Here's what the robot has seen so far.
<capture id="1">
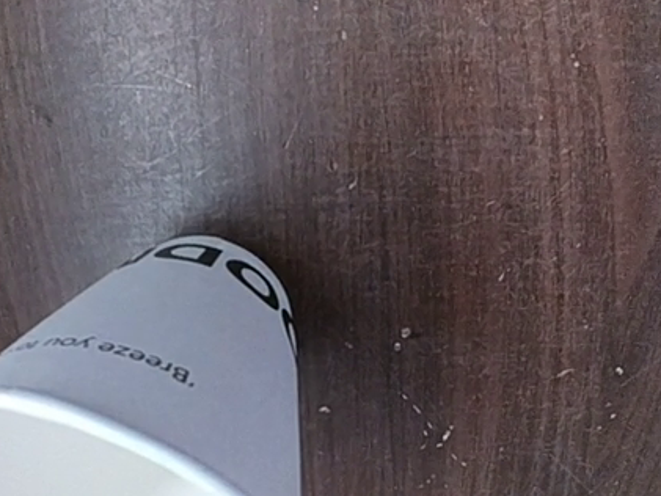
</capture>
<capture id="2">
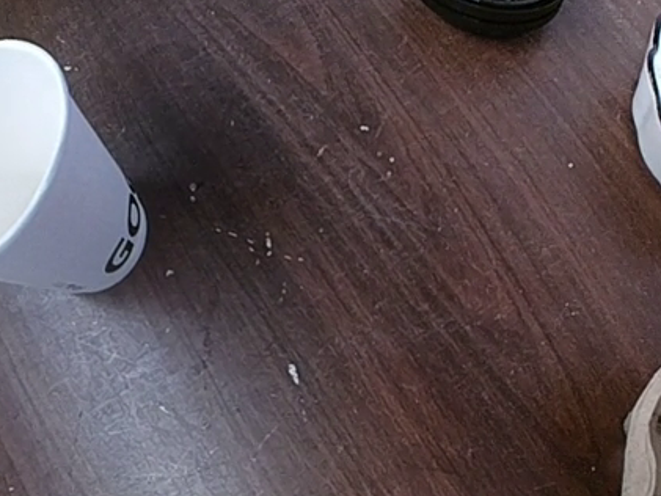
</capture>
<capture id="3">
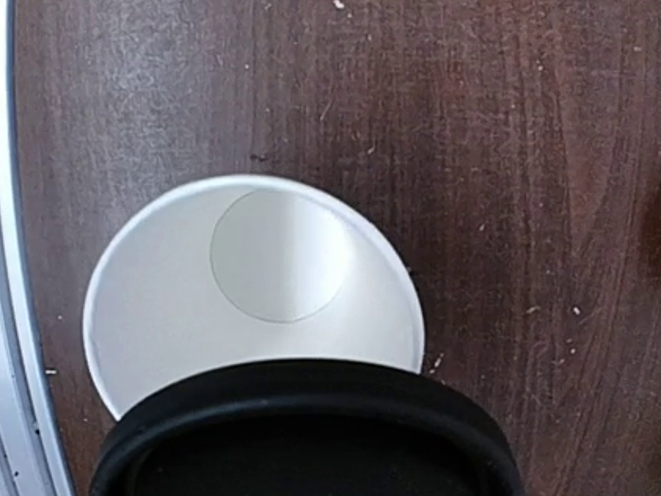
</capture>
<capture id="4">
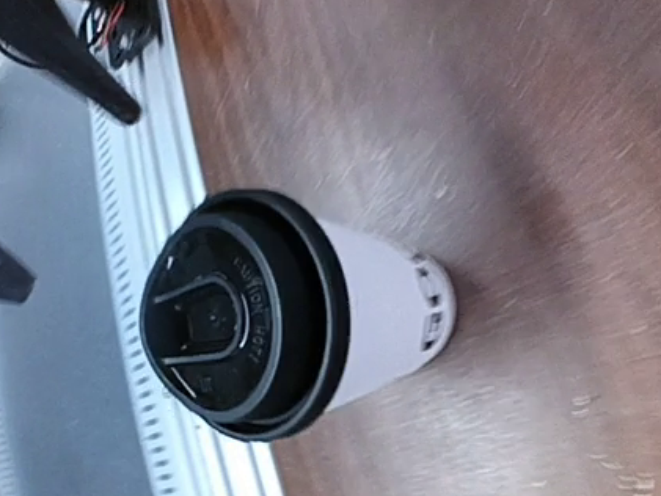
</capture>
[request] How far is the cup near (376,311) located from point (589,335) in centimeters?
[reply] about 10.5 centimetres
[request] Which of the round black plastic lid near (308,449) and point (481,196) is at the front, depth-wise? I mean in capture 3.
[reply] the round black plastic lid near (308,449)
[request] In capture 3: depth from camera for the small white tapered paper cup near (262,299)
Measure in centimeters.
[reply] about 24.1 centimetres
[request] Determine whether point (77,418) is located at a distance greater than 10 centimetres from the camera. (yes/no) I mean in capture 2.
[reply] yes
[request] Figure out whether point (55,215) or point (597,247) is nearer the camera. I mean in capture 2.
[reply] point (55,215)
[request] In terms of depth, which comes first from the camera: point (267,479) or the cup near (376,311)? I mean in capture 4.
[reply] the cup near (376,311)
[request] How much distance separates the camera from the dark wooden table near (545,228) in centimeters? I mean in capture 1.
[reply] about 17.5 centimetres
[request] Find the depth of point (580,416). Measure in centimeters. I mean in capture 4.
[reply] about 21.2 centimetres
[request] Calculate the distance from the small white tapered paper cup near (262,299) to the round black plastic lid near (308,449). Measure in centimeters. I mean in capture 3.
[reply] about 17.1 centimetres
